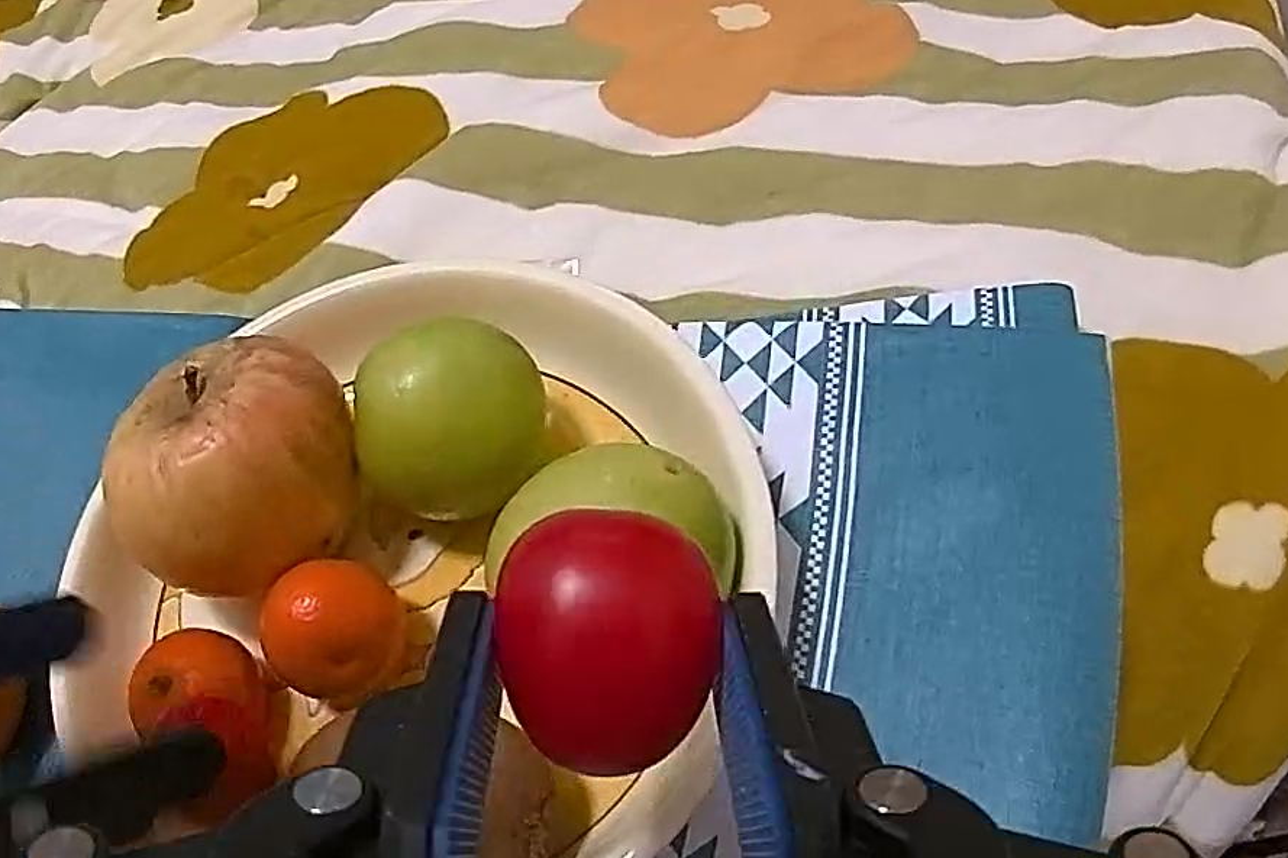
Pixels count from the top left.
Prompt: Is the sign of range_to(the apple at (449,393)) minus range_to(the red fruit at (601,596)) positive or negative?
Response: positive

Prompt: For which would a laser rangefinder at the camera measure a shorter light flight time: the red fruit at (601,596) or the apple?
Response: the red fruit

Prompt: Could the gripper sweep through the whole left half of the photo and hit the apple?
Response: yes

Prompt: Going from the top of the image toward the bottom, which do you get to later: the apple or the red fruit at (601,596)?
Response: the red fruit

